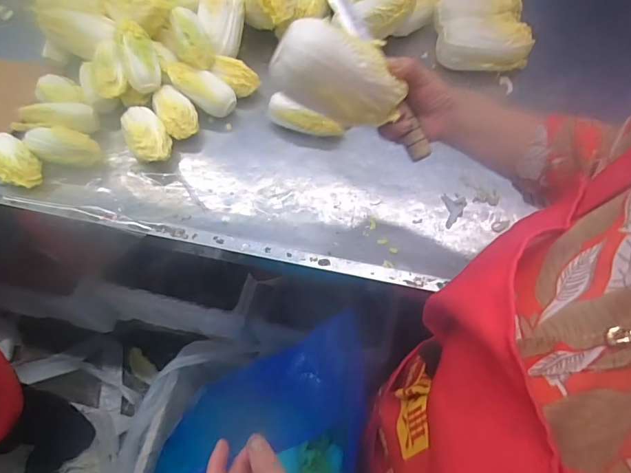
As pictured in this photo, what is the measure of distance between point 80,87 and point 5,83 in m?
0.166

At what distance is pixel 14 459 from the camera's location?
1121mm

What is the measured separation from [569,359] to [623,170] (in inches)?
4.70

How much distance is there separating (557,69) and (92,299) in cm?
103.2

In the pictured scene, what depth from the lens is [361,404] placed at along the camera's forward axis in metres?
0.458

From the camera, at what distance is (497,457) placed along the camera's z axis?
0.720 ft

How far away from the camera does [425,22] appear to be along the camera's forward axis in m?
0.773

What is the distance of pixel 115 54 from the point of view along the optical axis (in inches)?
25.68

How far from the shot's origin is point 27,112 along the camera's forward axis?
0.639m

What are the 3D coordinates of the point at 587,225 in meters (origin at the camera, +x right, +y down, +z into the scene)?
(0.153, -0.006, 0.256)

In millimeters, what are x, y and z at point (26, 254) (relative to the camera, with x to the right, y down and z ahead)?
(-632, 38, 933)

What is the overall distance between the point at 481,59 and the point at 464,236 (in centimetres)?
31.0

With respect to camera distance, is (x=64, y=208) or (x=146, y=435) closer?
(x=64, y=208)

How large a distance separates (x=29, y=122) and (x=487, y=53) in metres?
0.709

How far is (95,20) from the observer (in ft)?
2.296

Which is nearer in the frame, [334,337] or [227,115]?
[334,337]

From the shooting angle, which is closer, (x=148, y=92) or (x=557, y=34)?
(x=148, y=92)

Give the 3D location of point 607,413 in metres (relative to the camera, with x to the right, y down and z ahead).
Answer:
(0.123, 0.075, 0.192)

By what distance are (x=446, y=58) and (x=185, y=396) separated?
0.866 m

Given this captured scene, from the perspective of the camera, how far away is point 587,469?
0.188m

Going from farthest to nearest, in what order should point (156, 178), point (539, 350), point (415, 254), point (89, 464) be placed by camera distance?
point (89, 464) > point (156, 178) > point (415, 254) > point (539, 350)

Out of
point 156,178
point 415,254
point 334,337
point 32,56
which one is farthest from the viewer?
point 32,56

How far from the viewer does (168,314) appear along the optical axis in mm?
932
